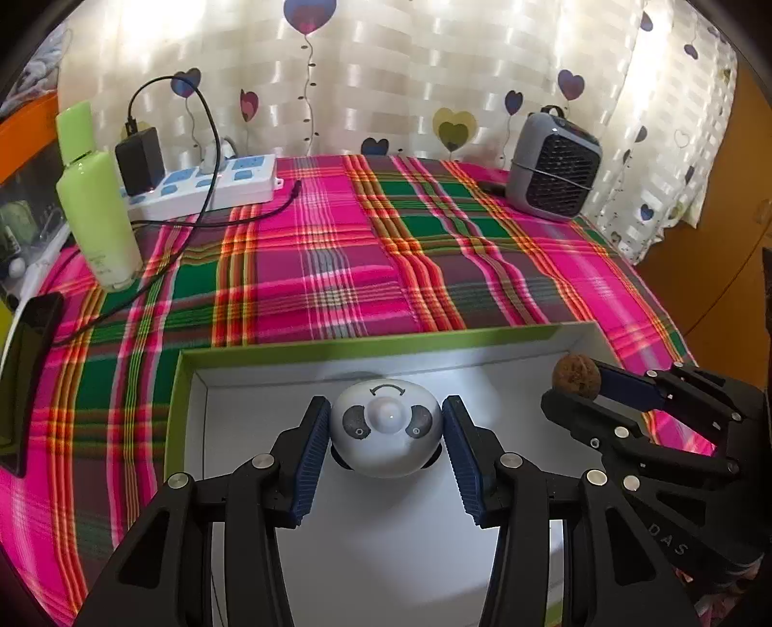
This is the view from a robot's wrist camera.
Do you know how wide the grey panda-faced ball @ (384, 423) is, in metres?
About 0.043 metres.

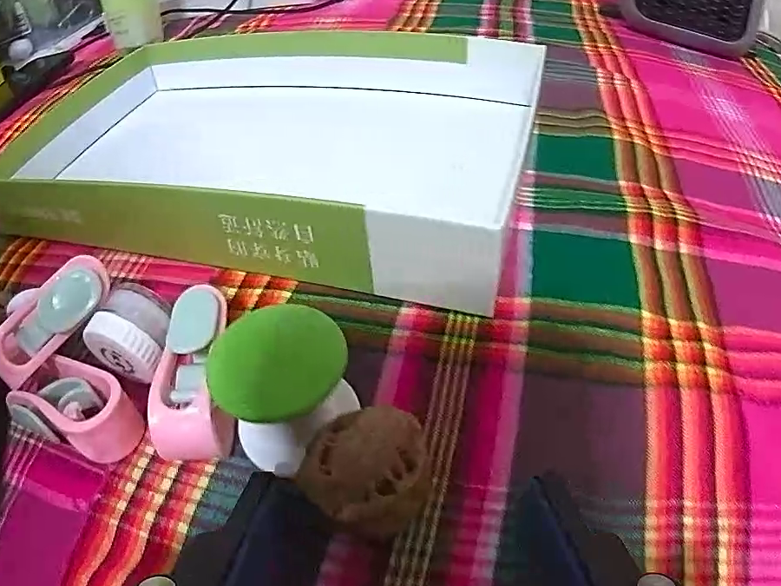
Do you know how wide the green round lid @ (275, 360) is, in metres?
About 0.033 metres.

